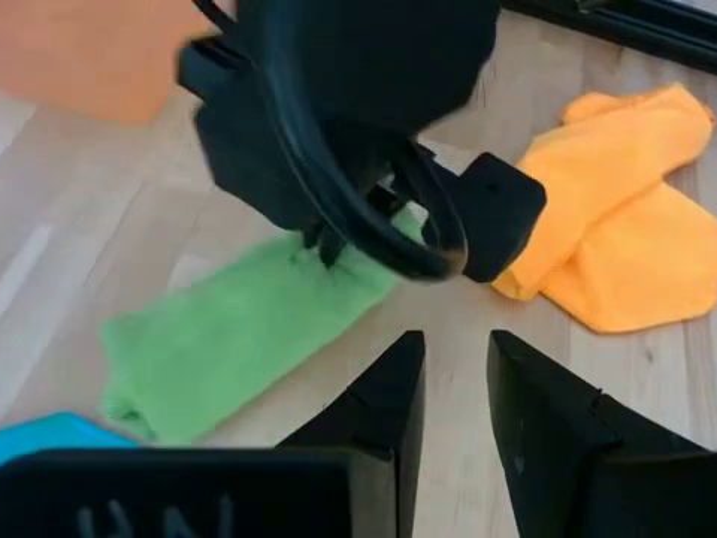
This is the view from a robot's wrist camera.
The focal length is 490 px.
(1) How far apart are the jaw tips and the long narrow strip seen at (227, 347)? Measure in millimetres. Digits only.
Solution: 222
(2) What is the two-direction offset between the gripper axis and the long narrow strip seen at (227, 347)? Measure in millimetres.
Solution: 122 left; 87 down
